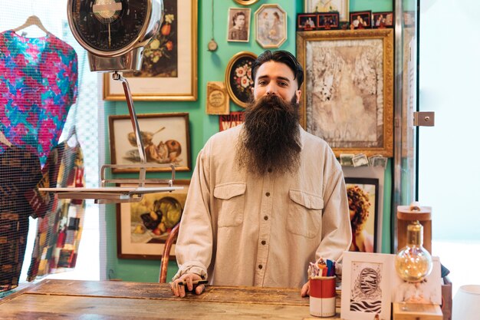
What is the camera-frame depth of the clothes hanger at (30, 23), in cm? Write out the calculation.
Edge pixels: (13, 30), (49, 32)
Physical size parallel to the image plane ≈ 18.8 cm
Size in pixels = sqrt((49 - 13)^2 + (32 - 30)^2) = 36 px
Focal length ≈ 590 px
Distance from the camera = focal length * physical size / size in pixels = 590 * 18.8 / 36 = 308.1 cm
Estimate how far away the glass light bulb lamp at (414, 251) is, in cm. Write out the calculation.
Edge pixels: (408, 225), (423, 280)
Physical size parallel to the image plane ≈ 14.3 cm
Size in pixels = sqrt((423 - 408)^2 + (280 - 225)^2) = 57 px
Distance from the camera = focal length * physical size / size in pixels = 590 * 14.3 / 57 = 148.0 cm
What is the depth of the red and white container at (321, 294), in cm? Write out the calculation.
Edge pixels: (323, 276), (323, 317)
Physical size parallel to the image plane ≈ 11.9 cm
Size in pixels = 317 - 276 = 41 px
Distance from the camera = focal length * physical size / size in pixels = 590 * 11.9 / 41 = 171.2 cm
